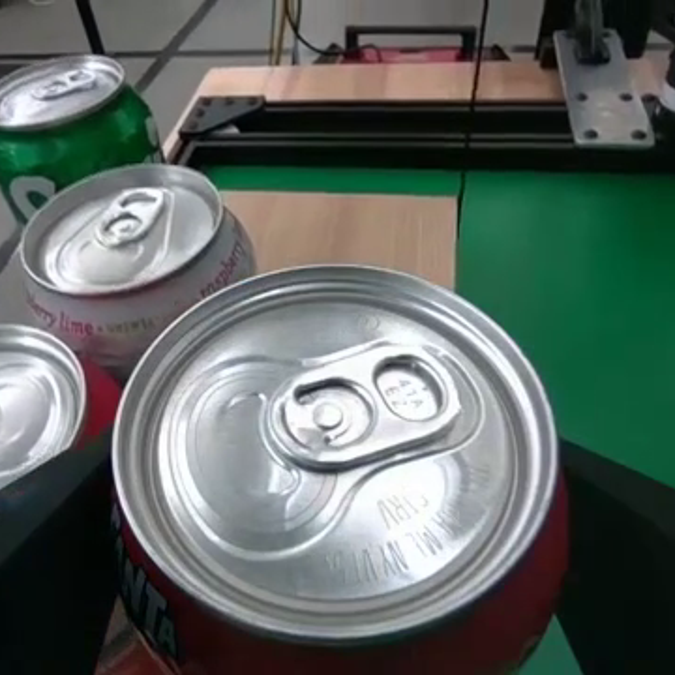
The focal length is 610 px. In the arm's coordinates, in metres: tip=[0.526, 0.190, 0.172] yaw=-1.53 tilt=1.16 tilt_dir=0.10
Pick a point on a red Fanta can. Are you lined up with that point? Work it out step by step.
Red Fanta can: at (340, 450)
Spot straight below the gripper: (325, 448)
Offset right in the image ≈ 0.003 m
Offset up in the image ≈ -0.024 m
Image right, in the arm's axes = (cos(yaw), sin(yaw)) = (cos(-1.53), sin(-1.53)) = (0.041, -0.999)
Image up, in the arm's axes = (-sin(yaw), cos(yaw)) = (0.999, 0.041)
Move = offset right * image right + offset up * image up = 0.003 * (0.041, -0.999) + (-0.024) * (0.999, 0.041) = (-0.024, -0.004) m
New position = tip + move = (0.526, 0.190) + (-0.024, -0.004) = (0.502, 0.186) m
Distance to move = sqrt((-0.024)^2 + (-0.004)^2) = 0.024 m
Lined up (within 0.02 m)? 0.024 >= 0.02, so no
